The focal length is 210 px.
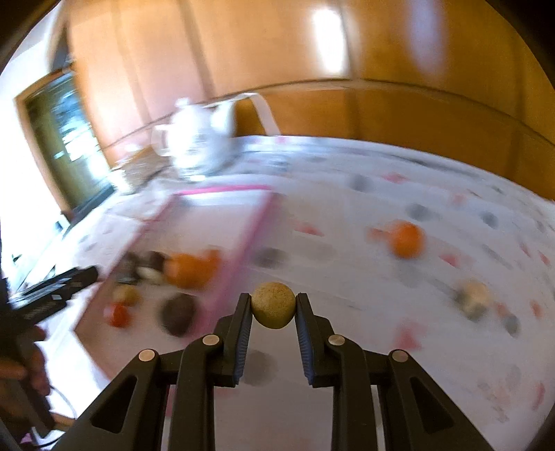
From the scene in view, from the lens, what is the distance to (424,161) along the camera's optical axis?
1.057 feet

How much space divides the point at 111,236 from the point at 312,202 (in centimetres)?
41.8

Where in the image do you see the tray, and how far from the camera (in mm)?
(250, 236), 224 mm

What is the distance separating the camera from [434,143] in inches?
11.90

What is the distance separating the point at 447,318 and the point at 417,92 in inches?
15.20

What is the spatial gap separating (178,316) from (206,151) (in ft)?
1.181

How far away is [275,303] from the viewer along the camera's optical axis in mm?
104

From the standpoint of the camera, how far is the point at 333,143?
394 mm

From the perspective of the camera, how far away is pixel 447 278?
16.9 centimetres

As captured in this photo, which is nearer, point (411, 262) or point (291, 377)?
point (291, 377)

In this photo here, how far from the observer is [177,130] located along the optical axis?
0.387 meters

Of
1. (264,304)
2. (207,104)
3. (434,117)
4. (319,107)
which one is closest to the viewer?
(264,304)

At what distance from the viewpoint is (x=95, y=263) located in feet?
1.011

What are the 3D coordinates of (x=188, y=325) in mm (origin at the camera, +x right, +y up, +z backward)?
(-76, -75, -171)

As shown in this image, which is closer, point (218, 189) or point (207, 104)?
point (218, 189)

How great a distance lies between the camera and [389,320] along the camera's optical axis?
15.7 cm

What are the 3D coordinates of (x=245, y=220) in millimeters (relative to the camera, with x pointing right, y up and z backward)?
(-37, 29, -287)

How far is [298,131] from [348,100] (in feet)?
0.473

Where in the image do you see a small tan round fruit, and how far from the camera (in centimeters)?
[273, 309], 10.3 centimeters

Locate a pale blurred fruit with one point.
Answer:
(474, 295)
